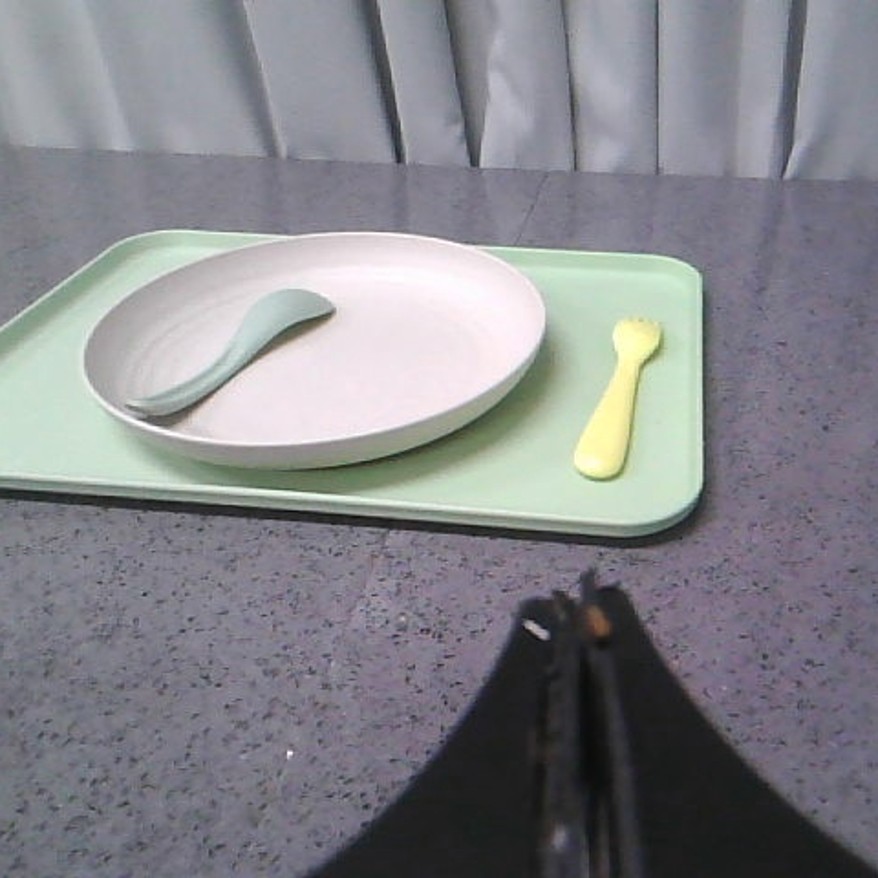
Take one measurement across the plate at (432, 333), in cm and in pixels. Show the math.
Physical size ≈ 21.5 cm
Opposite edges: (89, 386), (544, 316)
Size in the image = √((544 − 89)² + (386 − 316)²) = 460 px
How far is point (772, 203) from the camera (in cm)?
69.3
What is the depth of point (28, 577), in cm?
35.4
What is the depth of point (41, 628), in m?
0.332
